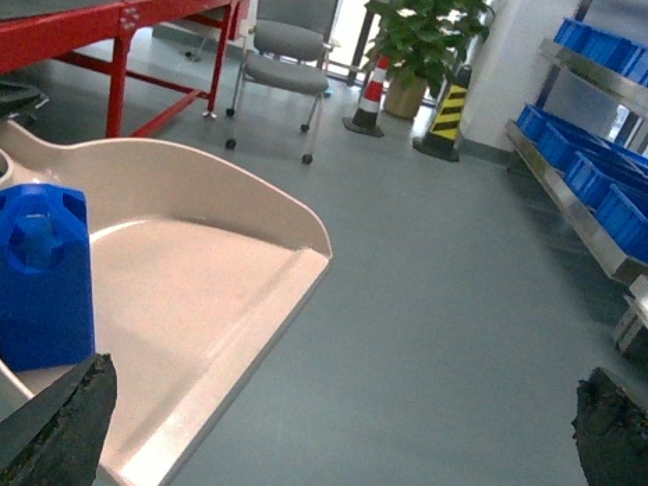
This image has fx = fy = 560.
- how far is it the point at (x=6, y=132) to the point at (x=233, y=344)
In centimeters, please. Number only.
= 18.9
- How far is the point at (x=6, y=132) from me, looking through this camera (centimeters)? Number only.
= 32.9
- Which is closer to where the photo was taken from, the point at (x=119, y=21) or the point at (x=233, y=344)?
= point at (x=233, y=344)
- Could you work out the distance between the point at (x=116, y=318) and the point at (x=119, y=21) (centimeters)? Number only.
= 179.3
